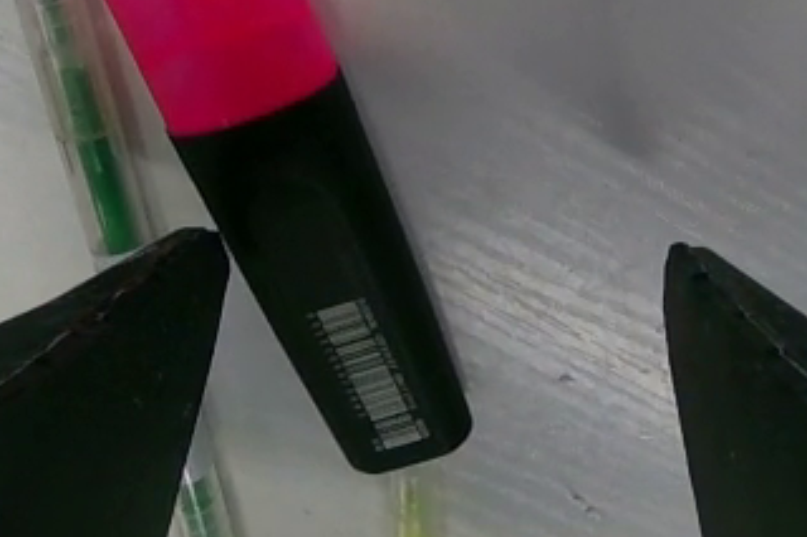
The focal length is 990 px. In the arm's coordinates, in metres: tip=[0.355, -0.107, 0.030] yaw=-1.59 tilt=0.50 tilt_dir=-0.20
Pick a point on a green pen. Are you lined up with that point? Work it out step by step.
Green pen: at (87, 129)
Going straight down, the gripper lands at: (430, 209)
Gap right in the image ≈ -0.053 m
Gap up in the image ≈ 0.016 m
Image right, in the arm's axes = (cos(yaw), sin(yaw)) = (cos(-1.59), sin(-1.59)) = (-0.019, -1.000)
Image up, in the arm's axes = (-sin(yaw), cos(yaw)) = (1.000, -0.019)
Move = gap right × image right + gap up × image up = -0.053 × (-0.019, -1.000) + 0.016 × (1.000, -0.019) = (0.017, 0.053) m
Goal = tip + move = (0.355, -0.107) + (0.017, 0.053) = (0.372, -0.054) m
Distance to move = √(0.017² + 0.053²) = 0.056 m
Lined up (within 0.02 m)? 0.056 ≥ 0.02, so no
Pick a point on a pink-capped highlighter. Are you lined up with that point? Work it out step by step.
Pink-capped highlighter: at (276, 180)
Going straight down, the gripper lands at: (430, 209)
Gap right in the image ≈ -0.023 m
Gap up in the image ≈ 0.013 m
Image right, in the arm's axes = (cos(yaw), sin(yaw)) = (cos(-1.59), sin(-1.59)) = (-0.019, -1.000)
Image up, in the arm's axes = (-sin(yaw), cos(yaw)) = (1.000, -0.019)
Move = gap right × image right + gap up × image up = -0.023 × (-0.019, -1.000) + 0.013 × (1.000, -0.019) = (0.013, 0.023) m
Goal = tip + move = (0.355, -0.107) + (0.013, 0.023) = (0.368, -0.084) m
Distance to move = √(0.013² + 0.023²) = 0.026 m
Lined up (within 0.02 m)? 0.026 ≥ 0.02, so no
